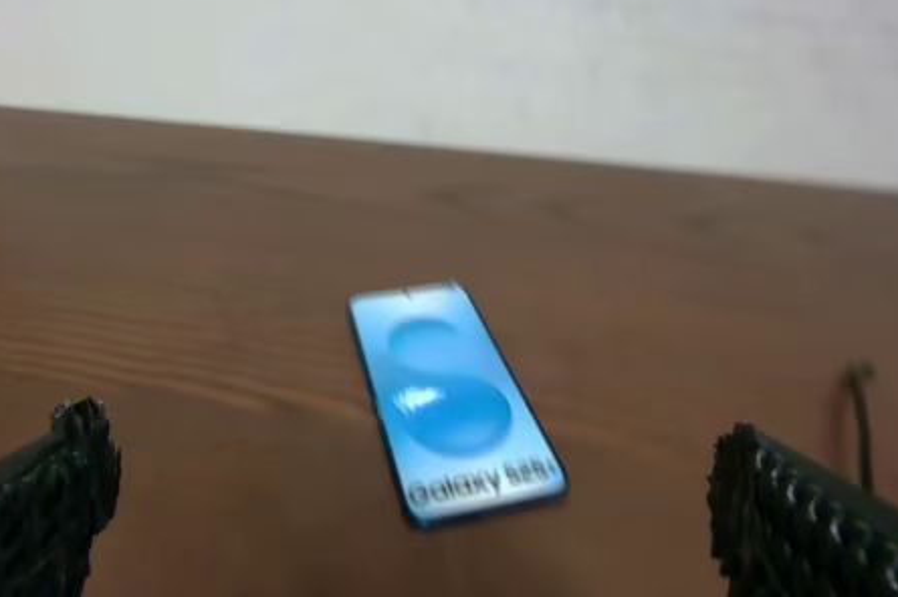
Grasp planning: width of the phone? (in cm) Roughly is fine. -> about 7cm
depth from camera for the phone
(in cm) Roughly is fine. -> about 30cm
